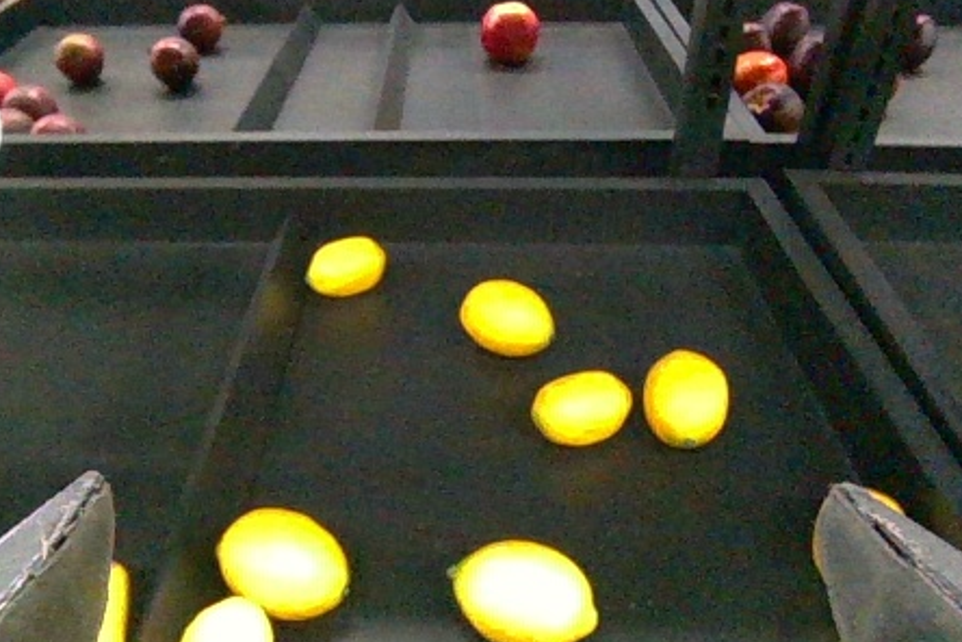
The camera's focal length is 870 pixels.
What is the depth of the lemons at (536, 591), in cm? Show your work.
Physical span: about 8.0 cm
Endpoints: (472, 624), (582, 568)
Span in the image = sqrt((582 - 472)^2 + (624 - 568)^2) = 123 px
Depth = focal length * physical span / span in the image = 870 * 8.0 / 123 = 56.6 cm
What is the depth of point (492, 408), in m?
0.748
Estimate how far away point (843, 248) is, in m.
0.824
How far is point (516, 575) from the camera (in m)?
0.549
